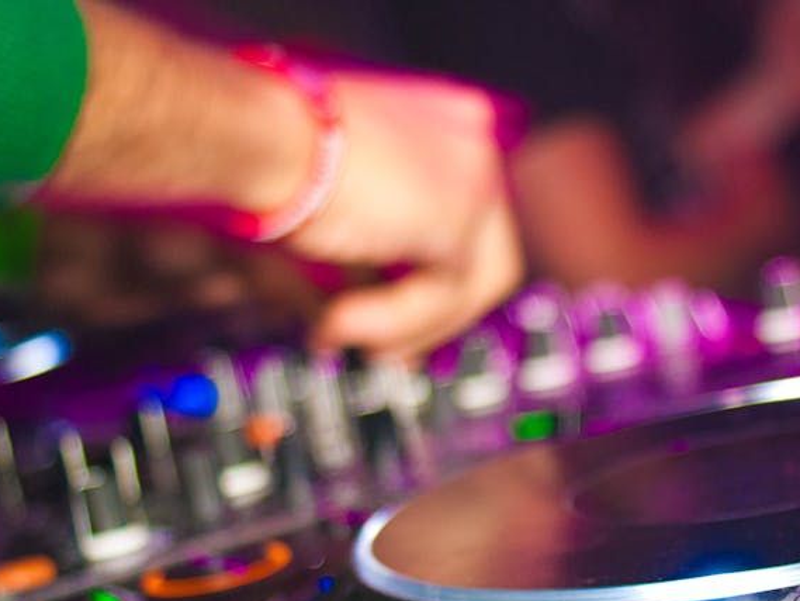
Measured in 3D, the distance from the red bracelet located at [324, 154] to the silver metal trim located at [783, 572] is 41.9cm.
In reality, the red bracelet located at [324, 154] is 6.0cm wide.
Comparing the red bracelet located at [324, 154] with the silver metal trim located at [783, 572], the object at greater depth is the red bracelet.
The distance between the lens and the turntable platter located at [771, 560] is 44.1cm.
